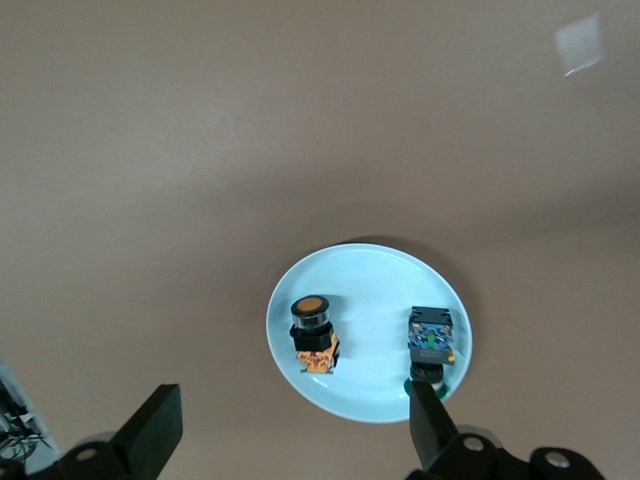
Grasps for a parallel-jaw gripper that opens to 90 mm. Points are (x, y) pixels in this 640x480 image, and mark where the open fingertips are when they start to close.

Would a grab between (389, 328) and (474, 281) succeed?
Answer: Yes

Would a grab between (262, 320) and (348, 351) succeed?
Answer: Yes

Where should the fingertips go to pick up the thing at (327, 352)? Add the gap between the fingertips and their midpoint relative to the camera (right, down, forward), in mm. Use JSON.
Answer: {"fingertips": [[259, 307], [351, 332]], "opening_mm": 87, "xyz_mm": [-17, 69, 354]}

